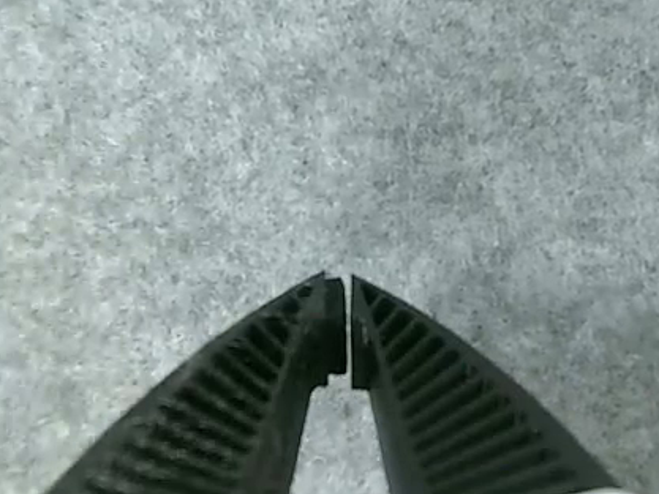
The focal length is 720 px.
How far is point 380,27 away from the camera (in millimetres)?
143

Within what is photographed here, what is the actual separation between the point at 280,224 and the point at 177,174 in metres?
0.023

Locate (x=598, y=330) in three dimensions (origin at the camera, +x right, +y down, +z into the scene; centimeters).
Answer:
(5.4, 1.7, 14.3)

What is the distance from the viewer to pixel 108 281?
0.152 metres

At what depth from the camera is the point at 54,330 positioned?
6.07 inches

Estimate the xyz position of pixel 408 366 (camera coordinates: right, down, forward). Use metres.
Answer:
(0.012, 0.018, 0.110)

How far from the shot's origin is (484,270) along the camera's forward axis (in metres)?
0.144

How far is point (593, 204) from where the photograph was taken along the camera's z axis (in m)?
0.141

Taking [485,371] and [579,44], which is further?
[579,44]

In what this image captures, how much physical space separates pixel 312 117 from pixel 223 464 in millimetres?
77

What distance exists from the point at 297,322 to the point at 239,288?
0.033 metres

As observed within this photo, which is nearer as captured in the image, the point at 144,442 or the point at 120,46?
the point at 144,442

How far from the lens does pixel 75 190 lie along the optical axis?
15.1 cm

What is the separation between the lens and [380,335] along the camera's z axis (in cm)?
11.7

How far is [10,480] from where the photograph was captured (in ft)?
0.518

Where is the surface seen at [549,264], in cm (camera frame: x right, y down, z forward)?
(4.4, 0.4, 14.3)

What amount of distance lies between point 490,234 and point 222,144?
0.058m

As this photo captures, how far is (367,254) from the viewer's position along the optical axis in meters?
0.146

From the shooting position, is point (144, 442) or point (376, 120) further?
point (376, 120)

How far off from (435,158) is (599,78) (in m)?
0.037

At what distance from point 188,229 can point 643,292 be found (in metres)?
0.093
